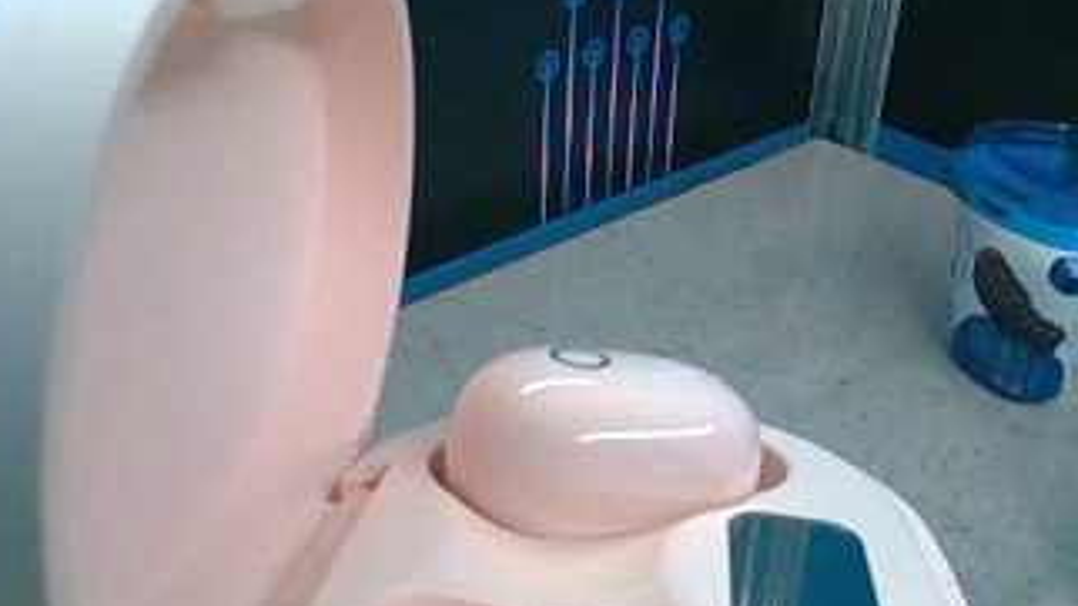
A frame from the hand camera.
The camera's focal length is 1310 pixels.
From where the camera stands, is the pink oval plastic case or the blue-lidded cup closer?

The pink oval plastic case is closer to the camera.

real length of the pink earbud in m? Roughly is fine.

That's around 0.02 metres.

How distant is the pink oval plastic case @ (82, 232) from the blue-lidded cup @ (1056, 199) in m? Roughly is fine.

Roughly 0.56 metres in a straight line.

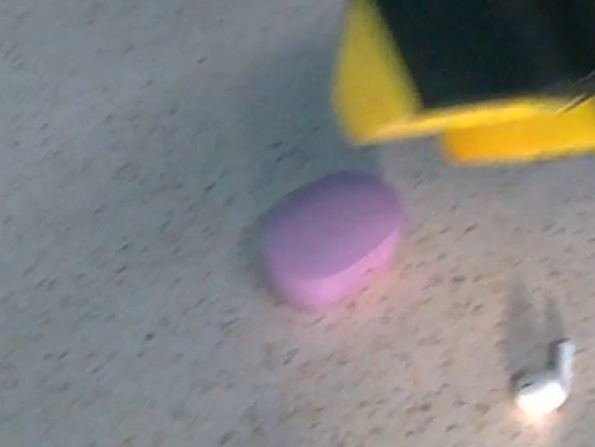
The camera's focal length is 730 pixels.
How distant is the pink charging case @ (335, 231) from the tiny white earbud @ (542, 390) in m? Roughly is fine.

Roughly 0.09 metres in a straight line.

